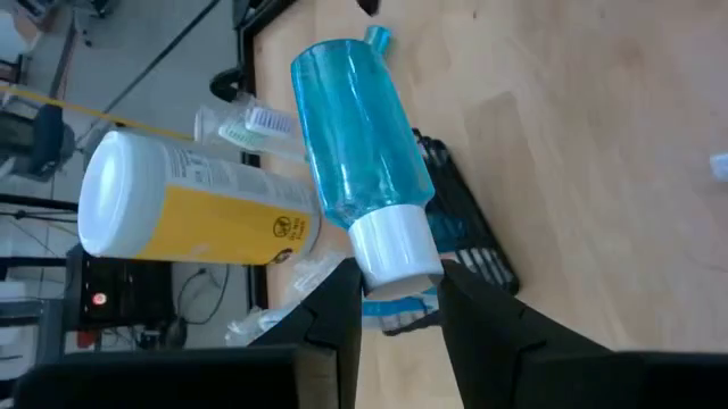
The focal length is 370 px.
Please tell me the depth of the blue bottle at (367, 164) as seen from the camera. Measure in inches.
Roughly 4.1 inches.
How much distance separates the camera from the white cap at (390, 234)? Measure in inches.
Close to 3.8 inches.
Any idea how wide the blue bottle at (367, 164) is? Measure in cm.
Approximately 3.2 centimeters.
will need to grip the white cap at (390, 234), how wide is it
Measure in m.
My estimate is 0.021 meters.
